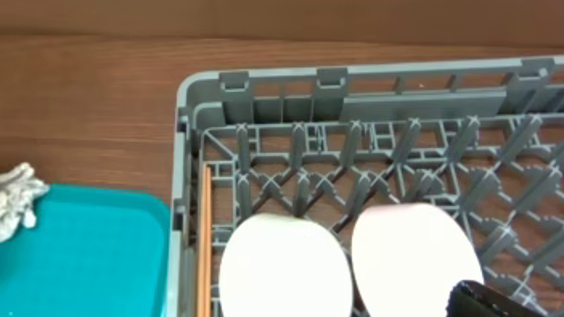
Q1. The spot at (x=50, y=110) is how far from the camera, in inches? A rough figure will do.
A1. About 24 in.

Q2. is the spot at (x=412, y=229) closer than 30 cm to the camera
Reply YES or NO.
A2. NO.

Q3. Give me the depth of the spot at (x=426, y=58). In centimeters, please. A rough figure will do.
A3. About 66 cm.

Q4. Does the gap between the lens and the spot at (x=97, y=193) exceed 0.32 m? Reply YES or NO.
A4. YES.

